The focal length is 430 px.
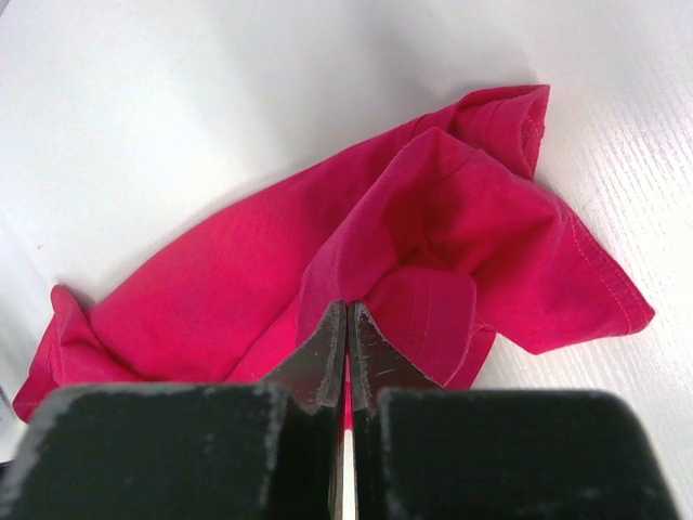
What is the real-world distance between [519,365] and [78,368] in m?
0.382

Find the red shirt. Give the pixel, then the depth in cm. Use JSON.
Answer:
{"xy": [217, 282], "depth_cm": 33.6}

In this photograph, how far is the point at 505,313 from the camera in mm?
222

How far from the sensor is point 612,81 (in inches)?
8.29

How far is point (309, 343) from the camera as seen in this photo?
0.102m

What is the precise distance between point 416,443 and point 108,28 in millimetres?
410

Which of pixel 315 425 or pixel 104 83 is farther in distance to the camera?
pixel 104 83

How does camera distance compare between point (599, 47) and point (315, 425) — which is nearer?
point (315, 425)

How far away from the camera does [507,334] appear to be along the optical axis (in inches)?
8.90

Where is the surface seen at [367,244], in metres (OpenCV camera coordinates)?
(0.009, -0.006, 0.207)

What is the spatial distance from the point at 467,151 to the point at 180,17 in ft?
0.778

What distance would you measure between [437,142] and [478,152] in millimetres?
20

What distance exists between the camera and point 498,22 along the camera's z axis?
0.738ft

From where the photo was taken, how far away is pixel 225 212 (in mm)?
322

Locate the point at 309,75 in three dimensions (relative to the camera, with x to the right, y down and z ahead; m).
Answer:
(-0.025, -0.117, 0.275)

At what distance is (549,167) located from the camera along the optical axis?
0.229 m

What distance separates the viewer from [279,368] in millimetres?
88

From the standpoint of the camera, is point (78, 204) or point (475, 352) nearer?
point (475, 352)
